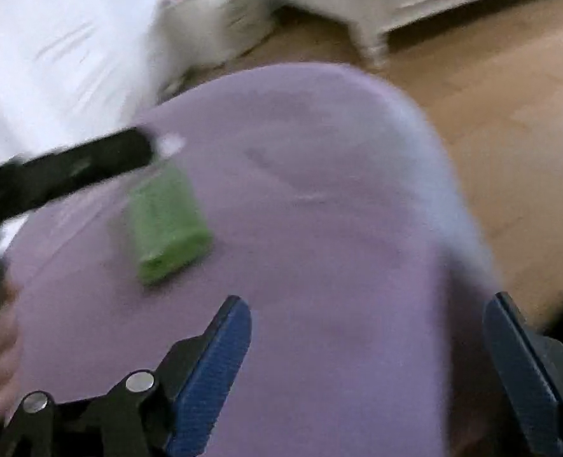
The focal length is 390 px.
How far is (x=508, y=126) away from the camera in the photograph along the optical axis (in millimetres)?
1026

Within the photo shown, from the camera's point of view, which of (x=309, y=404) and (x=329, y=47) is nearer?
(x=309, y=404)

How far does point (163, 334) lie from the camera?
0.234 meters

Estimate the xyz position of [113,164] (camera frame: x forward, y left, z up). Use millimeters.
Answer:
(172, 80, 28)

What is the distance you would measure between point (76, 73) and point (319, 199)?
1664mm

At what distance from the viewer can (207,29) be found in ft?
8.132

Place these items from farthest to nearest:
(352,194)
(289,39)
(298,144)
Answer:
1. (289,39)
2. (298,144)
3. (352,194)

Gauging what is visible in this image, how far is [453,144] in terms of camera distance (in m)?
1.084

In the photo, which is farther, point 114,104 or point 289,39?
point 289,39

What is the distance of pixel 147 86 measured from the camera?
256.9 cm

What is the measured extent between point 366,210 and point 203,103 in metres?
0.316

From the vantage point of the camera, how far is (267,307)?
0.677ft

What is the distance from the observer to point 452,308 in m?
0.198

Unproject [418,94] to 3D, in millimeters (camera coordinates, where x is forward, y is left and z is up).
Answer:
(1340, -502, 505)

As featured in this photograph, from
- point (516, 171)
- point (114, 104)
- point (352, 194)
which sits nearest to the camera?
point (352, 194)

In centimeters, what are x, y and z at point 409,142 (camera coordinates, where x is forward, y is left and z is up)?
(24.8, -8.5, 5.8)

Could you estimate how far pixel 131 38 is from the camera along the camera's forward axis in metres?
2.454

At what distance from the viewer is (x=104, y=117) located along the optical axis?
5.344ft

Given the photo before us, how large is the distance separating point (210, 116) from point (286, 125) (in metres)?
0.131

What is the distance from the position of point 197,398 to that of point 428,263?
0.141 metres

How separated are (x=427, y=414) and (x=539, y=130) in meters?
1.121

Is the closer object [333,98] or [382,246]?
[382,246]

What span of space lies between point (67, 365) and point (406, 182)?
11.08 inches
